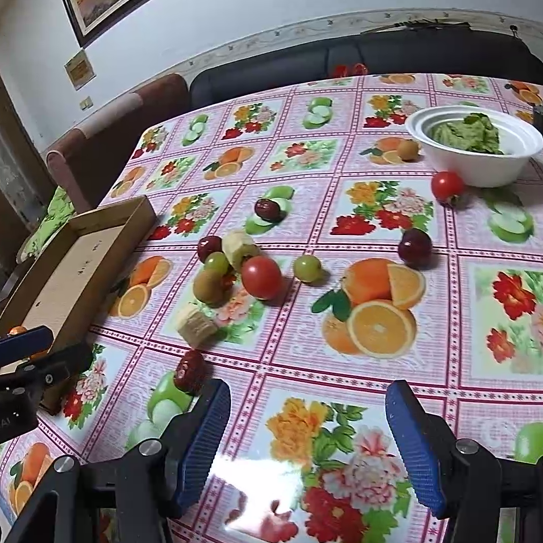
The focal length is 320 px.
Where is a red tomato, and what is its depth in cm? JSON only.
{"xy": [262, 280], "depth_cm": 23.4}
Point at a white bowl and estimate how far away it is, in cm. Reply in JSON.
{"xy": [521, 141], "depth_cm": 24.9}
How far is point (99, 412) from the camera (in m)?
0.214
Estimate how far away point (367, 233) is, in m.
0.274
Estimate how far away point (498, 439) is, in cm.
14.0
